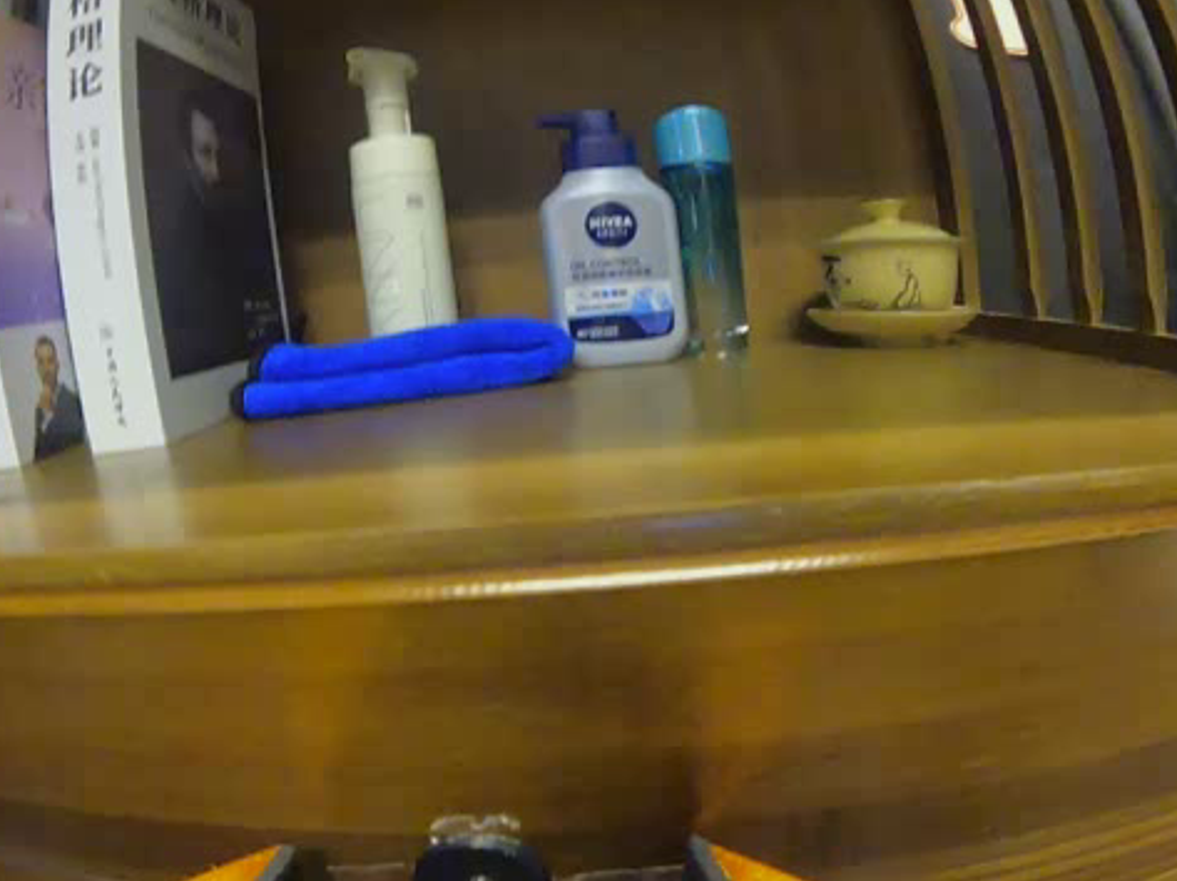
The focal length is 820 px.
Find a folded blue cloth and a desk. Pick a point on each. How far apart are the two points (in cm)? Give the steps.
Folded blue cloth: at (409, 364), depth ≈ 31.5 cm
Desk: at (633, 484), depth ≈ 15.2 cm
Offset across the image ≈ 9.1 cm
Depth offset = 31.5 − 15.2 = 16.3 cm
Total distance = √(offset across the image² + depth offset²) = √(9.1² + 16.3²) = 18.7 cm
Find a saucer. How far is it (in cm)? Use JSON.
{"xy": [897, 327], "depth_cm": 33.9}
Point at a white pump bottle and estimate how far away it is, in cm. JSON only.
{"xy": [399, 197], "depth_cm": 34.6}
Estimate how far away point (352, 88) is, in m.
0.42
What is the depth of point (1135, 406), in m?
0.18
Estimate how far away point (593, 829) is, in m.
0.14
